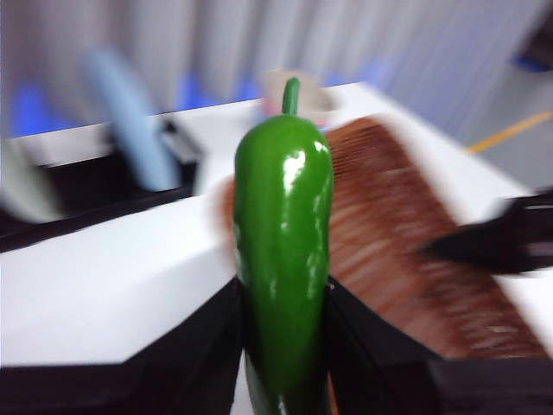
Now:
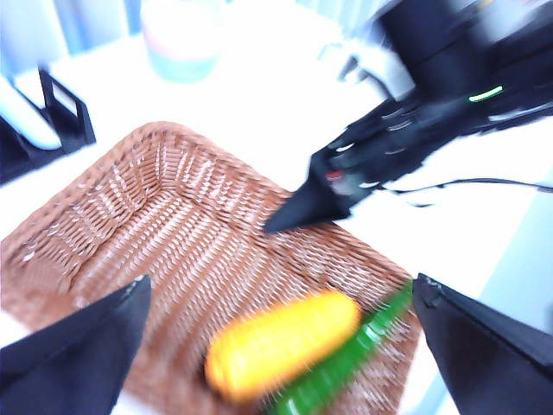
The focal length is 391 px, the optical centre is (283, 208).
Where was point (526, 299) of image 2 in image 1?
out of view
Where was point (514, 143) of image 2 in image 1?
out of view
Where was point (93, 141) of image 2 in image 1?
[193, 195]
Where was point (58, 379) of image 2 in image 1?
on the gripper
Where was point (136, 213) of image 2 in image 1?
hidden
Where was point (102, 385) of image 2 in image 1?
on the gripper
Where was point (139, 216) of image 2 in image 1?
hidden
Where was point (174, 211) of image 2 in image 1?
hidden
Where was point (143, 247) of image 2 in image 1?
hidden
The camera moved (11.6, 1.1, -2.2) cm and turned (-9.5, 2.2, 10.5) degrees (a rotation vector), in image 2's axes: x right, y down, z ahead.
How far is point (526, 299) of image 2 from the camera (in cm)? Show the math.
Same point in image 1: out of view, so can't triangulate
Depth by eye ≈ 53.2 cm
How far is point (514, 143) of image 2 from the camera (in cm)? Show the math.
Same point in image 1: out of view, so can't triangulate
Depth by eye ≈ 73.4 cm
